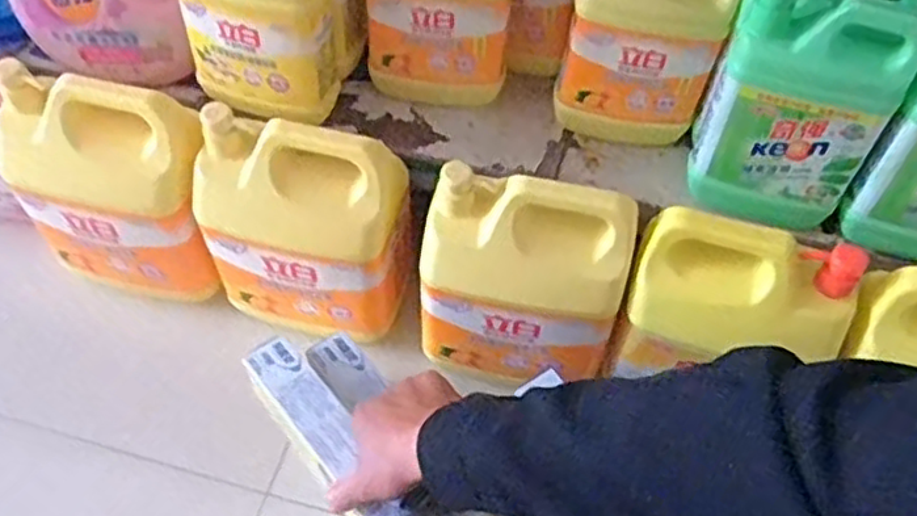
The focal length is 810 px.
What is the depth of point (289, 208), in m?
0.767
